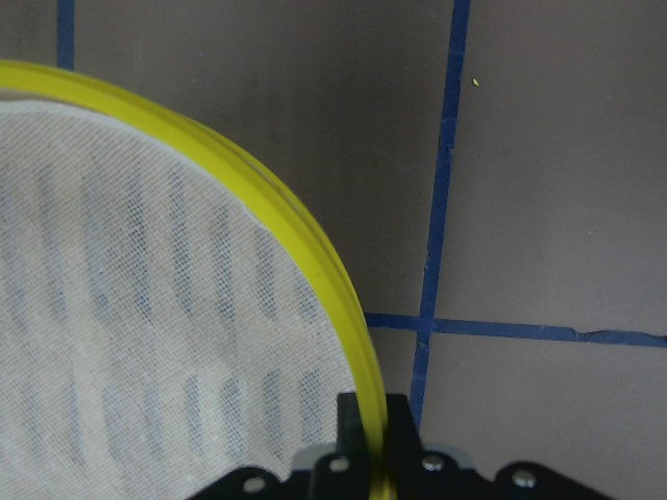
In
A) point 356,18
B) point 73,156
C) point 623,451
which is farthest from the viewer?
point 623,451

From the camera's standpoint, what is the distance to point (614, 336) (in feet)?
1.09

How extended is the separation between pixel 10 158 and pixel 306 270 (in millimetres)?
98

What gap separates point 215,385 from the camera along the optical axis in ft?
0.54

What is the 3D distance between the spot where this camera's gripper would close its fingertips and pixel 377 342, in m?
0.17

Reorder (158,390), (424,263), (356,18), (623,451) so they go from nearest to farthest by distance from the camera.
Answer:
(158,390) < (356,18) < (424,263) < (623,451)

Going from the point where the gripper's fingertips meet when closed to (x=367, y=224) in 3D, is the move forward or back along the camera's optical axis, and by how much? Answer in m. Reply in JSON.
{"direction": "forward", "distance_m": 0.153}

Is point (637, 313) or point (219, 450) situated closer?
point (219, 450)

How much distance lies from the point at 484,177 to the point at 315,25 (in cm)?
14.0

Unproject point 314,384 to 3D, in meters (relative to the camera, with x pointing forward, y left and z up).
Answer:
(0.158, 0.007, -0.044)

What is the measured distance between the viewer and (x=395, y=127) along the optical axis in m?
0.30

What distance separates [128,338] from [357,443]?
85 mm

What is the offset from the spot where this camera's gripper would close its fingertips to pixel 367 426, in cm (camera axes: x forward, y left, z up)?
(-2.5, 0.3, 0.8)

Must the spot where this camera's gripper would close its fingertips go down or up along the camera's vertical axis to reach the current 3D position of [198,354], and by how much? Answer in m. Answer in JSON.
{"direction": "up", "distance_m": 0.023}

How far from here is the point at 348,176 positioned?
0.31 meters

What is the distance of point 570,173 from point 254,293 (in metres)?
0.24

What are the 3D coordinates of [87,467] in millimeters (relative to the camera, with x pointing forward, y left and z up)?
(171, 88, -77)

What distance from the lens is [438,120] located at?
303 millimetres

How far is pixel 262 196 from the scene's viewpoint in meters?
0.12

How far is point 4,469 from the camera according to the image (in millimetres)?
168

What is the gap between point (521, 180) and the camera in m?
0.31

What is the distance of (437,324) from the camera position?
327 mm

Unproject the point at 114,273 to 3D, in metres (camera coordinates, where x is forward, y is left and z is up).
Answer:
(0.157, 0.072, -0.008)

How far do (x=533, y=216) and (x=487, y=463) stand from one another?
17.9 centimetres

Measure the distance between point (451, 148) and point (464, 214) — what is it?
4.3cm

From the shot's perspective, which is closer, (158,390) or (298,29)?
(158,390)
